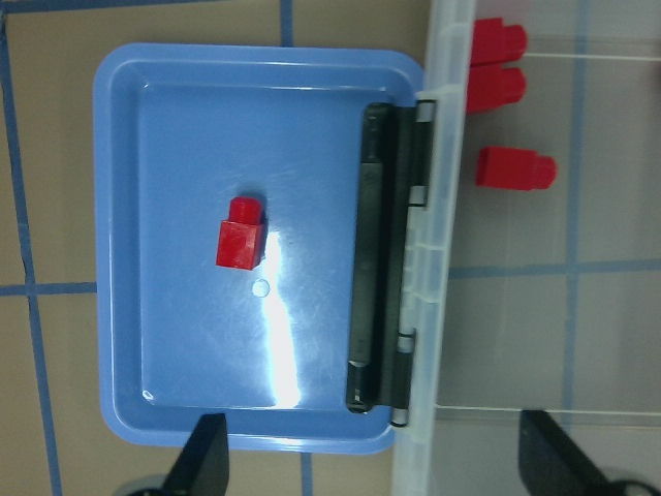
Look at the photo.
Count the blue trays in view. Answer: One
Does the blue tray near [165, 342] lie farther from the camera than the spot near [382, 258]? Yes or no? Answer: Yes.
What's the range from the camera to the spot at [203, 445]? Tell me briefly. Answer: About 4.9 inches.
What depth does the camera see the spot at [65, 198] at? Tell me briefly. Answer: Close to 16.1 inches.
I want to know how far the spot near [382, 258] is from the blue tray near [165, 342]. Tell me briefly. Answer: Looks like 9.7 inches.
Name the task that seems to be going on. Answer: Moving red blocks between containers
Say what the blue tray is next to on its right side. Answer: The blue tray is next to a clear plastic container.
